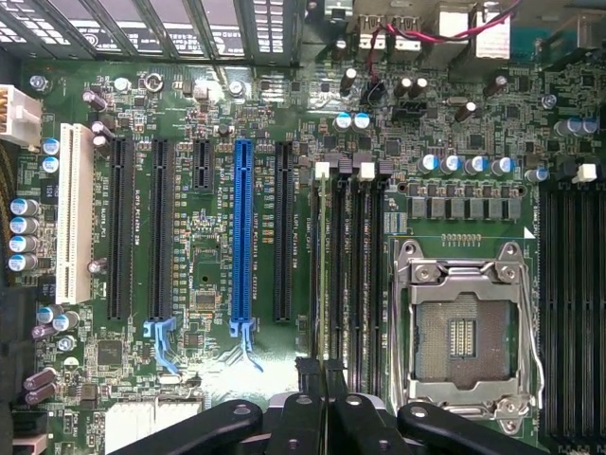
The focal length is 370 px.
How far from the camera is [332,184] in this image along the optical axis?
191 mm

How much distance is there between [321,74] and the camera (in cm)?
19.8

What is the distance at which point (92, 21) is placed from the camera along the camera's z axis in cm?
15.9

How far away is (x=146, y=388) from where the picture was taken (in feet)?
0.618

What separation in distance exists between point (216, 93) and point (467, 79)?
133mm

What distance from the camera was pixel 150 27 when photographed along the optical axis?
0.165m

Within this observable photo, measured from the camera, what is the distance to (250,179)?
0.186 m

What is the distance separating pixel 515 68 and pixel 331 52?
0.337 ft

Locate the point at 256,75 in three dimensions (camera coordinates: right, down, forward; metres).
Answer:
(-0.024, -0.082, 0.196)

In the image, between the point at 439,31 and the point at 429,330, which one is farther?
the point at 429,330

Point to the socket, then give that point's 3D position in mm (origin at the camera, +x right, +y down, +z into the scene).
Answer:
(464,333), at (86, 53, 196)

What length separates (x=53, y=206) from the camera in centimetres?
18.7

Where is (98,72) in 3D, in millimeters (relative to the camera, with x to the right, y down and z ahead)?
(-106, -82, 191)

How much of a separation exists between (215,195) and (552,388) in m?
0.206

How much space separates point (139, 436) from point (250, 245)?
4.19 inches

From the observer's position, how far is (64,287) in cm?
17.4
